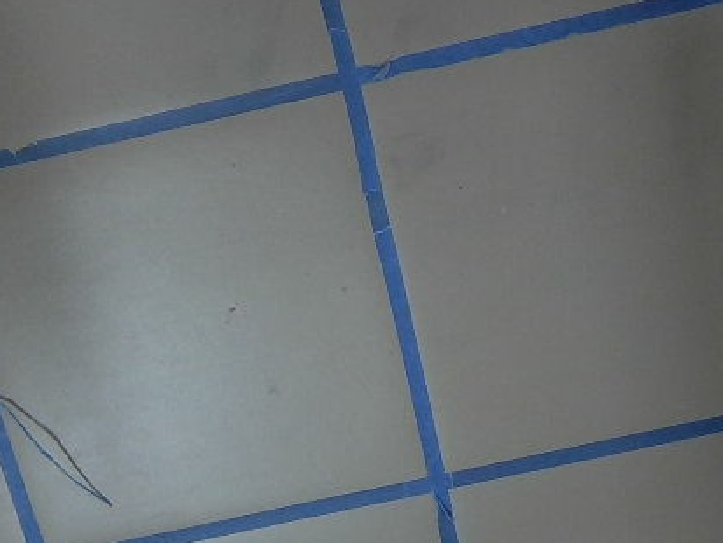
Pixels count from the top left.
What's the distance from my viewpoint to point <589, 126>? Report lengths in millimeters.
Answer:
Around 443 millimeters.
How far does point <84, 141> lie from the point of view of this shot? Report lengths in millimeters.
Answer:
Depth: 456 millimeters.
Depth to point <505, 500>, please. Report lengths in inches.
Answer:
That's 19.1 inches.
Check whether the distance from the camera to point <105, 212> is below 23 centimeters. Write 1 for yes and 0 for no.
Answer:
0
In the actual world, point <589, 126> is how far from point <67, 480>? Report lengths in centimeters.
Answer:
Roughly 36.7 centimeters in a straight line.
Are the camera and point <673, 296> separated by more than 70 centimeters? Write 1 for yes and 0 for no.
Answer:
0
